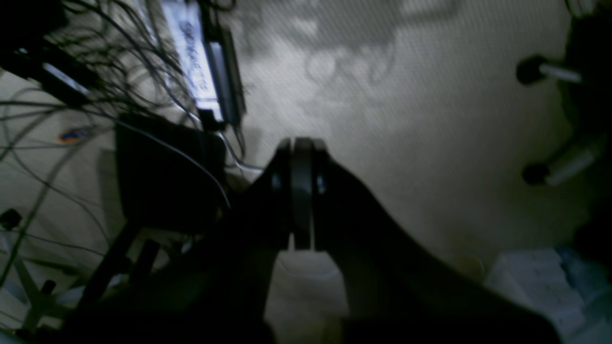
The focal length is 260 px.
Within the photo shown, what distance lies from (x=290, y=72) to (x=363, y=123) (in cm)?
24.6

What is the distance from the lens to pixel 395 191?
89.5 centimetres

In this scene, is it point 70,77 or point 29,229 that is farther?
point 29,229

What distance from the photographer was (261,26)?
0.587 metres

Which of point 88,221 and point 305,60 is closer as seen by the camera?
point 305,60

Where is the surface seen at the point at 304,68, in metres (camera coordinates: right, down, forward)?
(-0.005, -0.256, 0.643)

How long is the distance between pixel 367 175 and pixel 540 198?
0.687 metres

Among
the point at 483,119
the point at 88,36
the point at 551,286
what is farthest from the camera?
the point at 551,286

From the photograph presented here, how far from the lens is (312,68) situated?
0.644 metres

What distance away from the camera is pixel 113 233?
91.1 cm

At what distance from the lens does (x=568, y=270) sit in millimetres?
1058

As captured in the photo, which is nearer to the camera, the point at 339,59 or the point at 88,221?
the point at 339,59

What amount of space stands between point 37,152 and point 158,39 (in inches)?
20.10

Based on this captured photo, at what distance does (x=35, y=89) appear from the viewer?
24.47 inches

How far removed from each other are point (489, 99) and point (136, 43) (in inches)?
35.33

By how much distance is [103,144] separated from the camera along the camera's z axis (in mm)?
716

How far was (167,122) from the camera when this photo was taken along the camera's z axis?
2.229 ft

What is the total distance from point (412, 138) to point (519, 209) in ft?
1.929

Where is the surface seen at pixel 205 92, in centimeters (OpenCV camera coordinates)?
(-23.7, -18.8, 61.3)

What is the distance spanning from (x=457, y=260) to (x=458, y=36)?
3.054ft

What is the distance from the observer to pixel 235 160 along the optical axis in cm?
77.5

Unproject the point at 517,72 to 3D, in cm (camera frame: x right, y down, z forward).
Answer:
(55.6, -26.5, 68.5)

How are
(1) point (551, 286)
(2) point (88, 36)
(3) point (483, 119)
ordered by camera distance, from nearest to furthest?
(2) point (88, 36) < (3) point (483, 119) < (1) point (551, 286)
